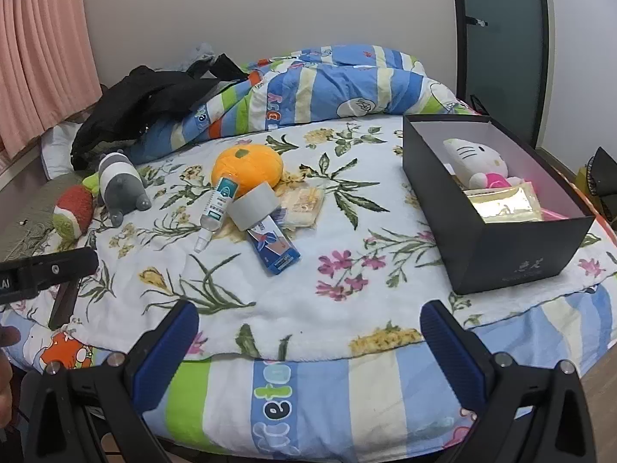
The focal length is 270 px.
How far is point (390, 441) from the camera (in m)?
0.173
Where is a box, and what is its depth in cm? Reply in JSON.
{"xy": [483, 255], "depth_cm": 23.0}
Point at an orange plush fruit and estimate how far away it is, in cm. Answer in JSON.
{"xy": [253, 163], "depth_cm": 46.7}
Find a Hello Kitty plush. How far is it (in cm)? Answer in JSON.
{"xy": [478, 166], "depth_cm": 36.0}
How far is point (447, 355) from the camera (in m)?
0.081
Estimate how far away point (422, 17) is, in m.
1.017
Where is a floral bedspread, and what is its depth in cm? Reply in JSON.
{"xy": [360, 283], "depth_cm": 31.6}
